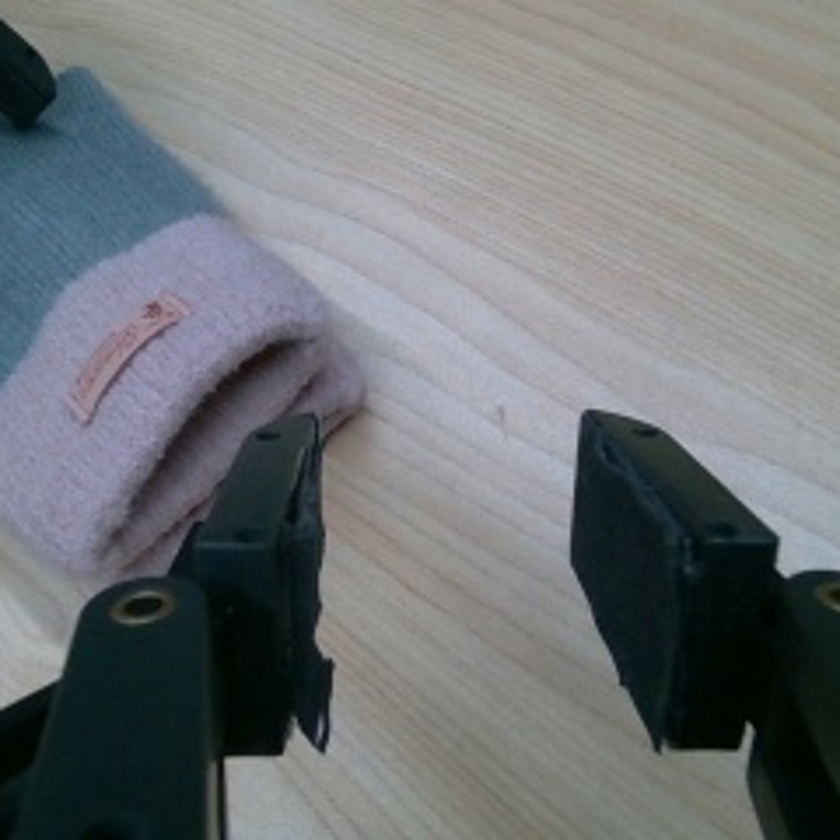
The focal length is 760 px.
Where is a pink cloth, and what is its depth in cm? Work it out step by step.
Pixel: (99, 484)
Edges: (7, 521), (295, 277)
Span in the image = sqrt((295 - 7)^2 + (521 - 277)^2) = 377 px
True span: about 7.9 cm
Depth = focal length * true span / span in the image = 760 * 7.9 / 377 = 15.9 cm
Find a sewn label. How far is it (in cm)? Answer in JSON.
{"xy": [166, 309], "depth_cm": 16.0}
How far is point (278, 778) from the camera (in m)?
0.158
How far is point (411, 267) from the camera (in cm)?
20.9
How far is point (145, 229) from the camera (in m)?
0.211
